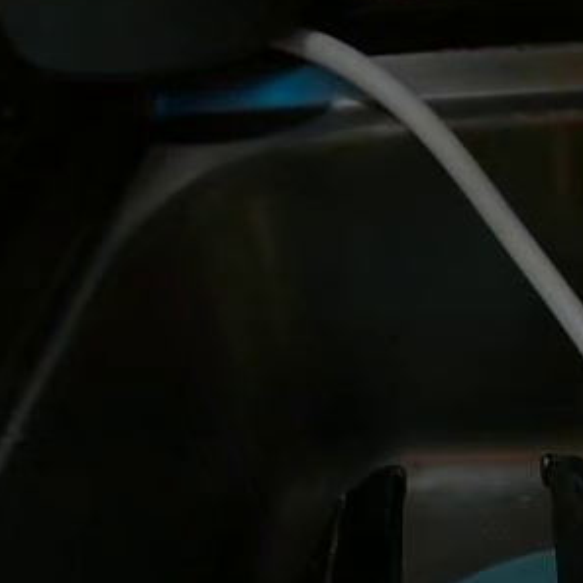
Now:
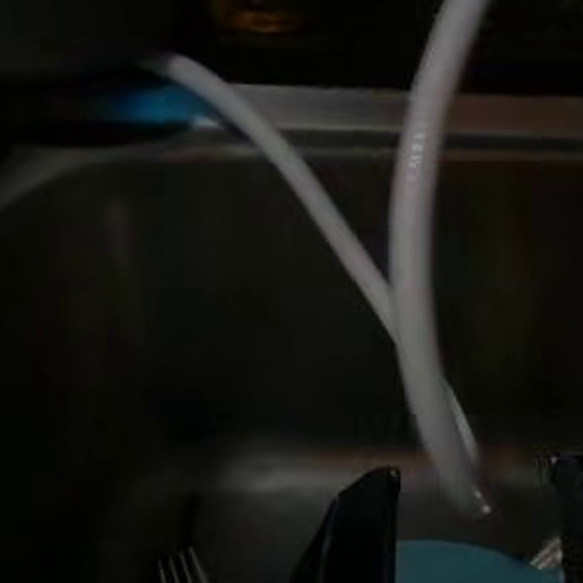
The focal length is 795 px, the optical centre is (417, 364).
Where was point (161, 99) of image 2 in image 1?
[299, 80]
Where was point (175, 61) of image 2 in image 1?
[310, 39]
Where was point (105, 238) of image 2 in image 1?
[249, 238]
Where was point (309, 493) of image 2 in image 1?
[466, 492]
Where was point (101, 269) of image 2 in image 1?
[247, 271]
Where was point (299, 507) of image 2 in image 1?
[458, 507]
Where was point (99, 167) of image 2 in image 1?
[239, 162]
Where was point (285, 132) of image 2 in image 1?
[432, 104]
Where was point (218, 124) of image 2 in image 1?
[360, 102]
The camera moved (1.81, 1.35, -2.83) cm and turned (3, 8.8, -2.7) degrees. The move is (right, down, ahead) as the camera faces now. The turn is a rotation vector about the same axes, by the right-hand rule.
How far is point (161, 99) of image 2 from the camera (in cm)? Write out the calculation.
Same point in image 1: (299, 80)
Lens distortion: small
Corrected for the turn = (299, 80) rotated by (-3, -8.8, 2.7) degrees = (187, 109)
Parallax in x = 187 − 161 = 26 px
Pixels from centre = 187 − 417 = -230 px
Depth = (focal length × move right − pixels from centre × move ahead) / parallax = (795 × 1.81 − (-230) × (-2.83)) / 26 = (1438.95 − 650.9) / 26 = 788.05 / 26 = 30.3 cm
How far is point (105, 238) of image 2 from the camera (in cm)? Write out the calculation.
Same point in image 1: (249, 238)
Lens distortion: small
Corrected for the turn = (249, 238) rotated by (-3, -8.8, 2.7) degrees = (123, 265)
Parallax in y = 265 − 238 = 27 px
Pixels from centre = 265 − 364 = -99 px
Depth = (focal length × move down − pixels from centre × move ahead) / parallax = (795 × 1.35 − (-99) × (-2.83)) / 27 = (1073.25 − 280.17) / 27 = 793.08 / 27 = 29.4 cm
